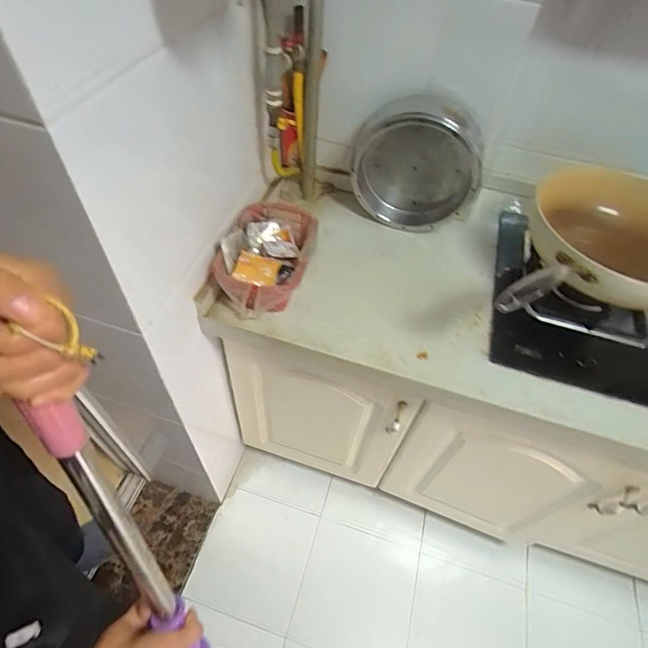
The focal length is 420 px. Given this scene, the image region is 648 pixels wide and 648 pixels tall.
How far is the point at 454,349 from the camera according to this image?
724 millimetres

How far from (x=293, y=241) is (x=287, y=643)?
101.2 centimetres

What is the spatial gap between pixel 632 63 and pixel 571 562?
47.50 inches

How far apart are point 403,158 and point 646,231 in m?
0.45

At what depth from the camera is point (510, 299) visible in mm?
534

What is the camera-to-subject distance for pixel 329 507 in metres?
1.29

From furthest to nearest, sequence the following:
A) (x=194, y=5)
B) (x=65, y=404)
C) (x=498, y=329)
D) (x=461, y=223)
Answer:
(x=461, y=223), (x=498, y=329), (x=194, y=5), (x=65, y=404)

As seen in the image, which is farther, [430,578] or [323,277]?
[430,578]

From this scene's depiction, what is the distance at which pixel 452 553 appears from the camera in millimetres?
1229

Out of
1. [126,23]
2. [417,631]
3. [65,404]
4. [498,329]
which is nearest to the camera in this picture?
[65,404]

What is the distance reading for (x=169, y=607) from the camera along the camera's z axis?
1.554ft

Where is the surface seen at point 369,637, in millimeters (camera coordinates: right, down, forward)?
(120, 815, 1127)

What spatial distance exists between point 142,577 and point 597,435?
0.63 meters

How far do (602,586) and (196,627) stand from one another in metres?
1.15

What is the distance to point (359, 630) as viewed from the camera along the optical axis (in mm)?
1135

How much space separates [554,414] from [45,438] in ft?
2.15

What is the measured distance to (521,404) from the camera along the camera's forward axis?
664 millimetres

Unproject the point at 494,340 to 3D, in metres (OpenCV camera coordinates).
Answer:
(0.294, 0.027, 0.737)

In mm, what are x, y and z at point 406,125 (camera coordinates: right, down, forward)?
(143, -342, 723)

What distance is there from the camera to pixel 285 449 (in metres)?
1.19

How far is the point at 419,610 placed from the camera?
3.825ft

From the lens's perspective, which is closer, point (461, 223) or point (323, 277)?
point (323, 277)
